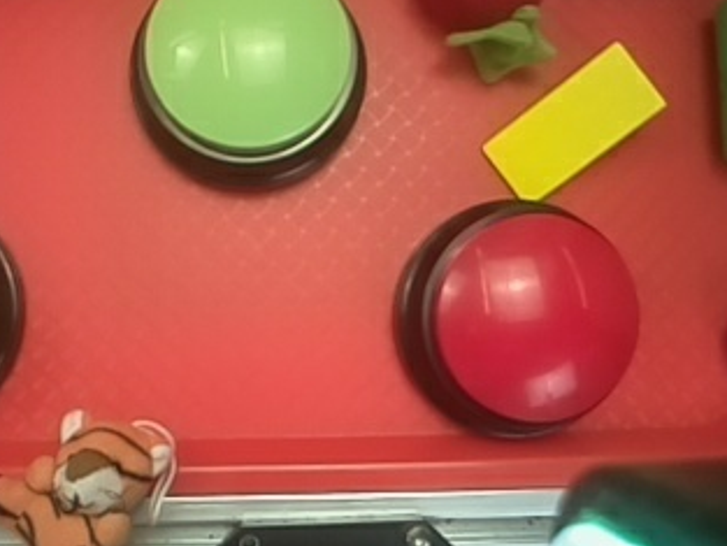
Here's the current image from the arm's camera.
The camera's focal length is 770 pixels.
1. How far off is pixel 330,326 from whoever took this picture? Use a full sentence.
From the viewpoint of this photo, pixel 330,326 is 11.5 in away.
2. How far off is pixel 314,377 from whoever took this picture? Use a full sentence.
From the viewpoint of this photo, pixel 314,377 is 11.4 in away.
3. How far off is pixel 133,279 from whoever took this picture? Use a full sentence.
From the viewpoint of this photo, pixel 133,279 is 11.2 in away.
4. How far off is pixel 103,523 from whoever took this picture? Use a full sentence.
From the viewpoint of this photo, pixel 103,523 is 9.2 in away.
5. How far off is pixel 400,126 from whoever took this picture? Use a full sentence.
From the viewpoint of this photo, pixel 400,126 is 12.0 in away.
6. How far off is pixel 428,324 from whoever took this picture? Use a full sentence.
From the viewpoint of this photo, pixel 428,324 is 10.7 in away.
